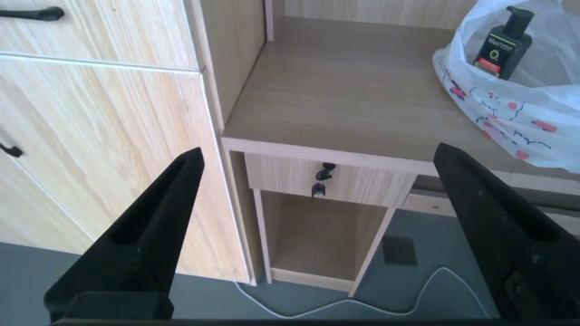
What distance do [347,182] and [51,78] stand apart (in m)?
0.495

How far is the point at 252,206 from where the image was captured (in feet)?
2.396

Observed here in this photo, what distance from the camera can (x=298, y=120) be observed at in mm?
504

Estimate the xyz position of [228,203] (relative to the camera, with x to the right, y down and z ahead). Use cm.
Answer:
(-12.5, 6.6, 62.2)

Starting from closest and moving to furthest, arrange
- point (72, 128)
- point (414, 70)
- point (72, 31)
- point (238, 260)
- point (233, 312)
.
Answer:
point (72, 31), point (72, 128), point (414, 70), point (238, 260), point (233, 312)

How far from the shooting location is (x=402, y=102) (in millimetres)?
540

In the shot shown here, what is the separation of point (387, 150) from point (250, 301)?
76.4cm

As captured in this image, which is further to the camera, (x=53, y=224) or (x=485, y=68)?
(x=53, y=224)

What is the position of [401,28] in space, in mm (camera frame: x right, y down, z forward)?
(279, -354, 722)

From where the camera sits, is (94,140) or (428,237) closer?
(94,140)

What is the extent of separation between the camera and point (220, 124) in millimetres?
482

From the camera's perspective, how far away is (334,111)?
0.521m

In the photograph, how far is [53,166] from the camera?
0.618m

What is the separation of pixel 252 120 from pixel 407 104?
0.281 meters

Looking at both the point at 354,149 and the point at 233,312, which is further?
the point at 233,312

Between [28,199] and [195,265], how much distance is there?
0.466 meters

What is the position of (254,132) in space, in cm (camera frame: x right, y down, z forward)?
(-5.6, -6.4, 48.5)

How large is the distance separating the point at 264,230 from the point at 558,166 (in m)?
0.578

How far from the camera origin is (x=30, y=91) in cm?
46.5

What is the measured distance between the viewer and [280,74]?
59.0cm

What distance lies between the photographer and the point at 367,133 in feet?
1.598

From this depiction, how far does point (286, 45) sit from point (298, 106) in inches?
8.52

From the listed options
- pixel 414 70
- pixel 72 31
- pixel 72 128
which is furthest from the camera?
pixel 414 70
